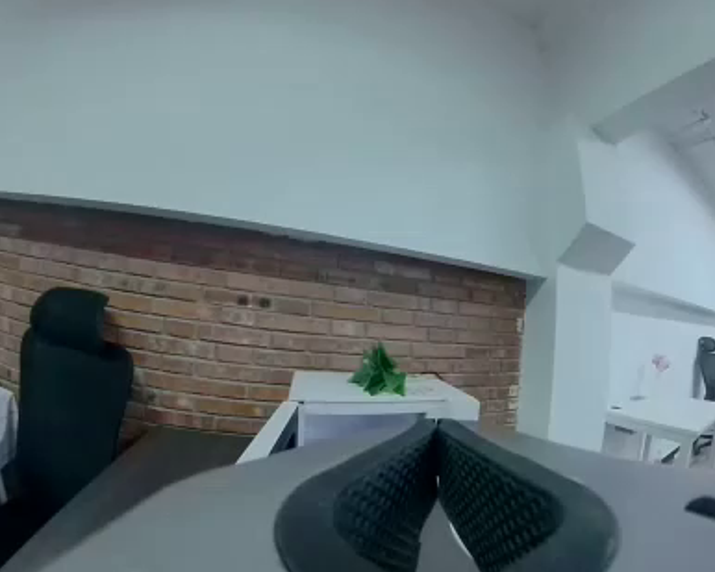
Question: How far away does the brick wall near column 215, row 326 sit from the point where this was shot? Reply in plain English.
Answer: The camera sees the brick wall near column 215, row 326 at a depth of 34.9 inches.

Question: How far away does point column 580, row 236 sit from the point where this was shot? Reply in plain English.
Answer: Along the camera's viewing axis, point column 580, row 236 is 32.9 inches out.

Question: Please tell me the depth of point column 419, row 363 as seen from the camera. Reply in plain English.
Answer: In camera coordinates, point column 419, row 363 has a depth of 38.6 inches.

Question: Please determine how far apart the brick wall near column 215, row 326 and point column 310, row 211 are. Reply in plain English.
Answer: Measured in 3D, the distance from the brick wall near column 215, row 326 to point column 310, row 211 is 18.3 inches.

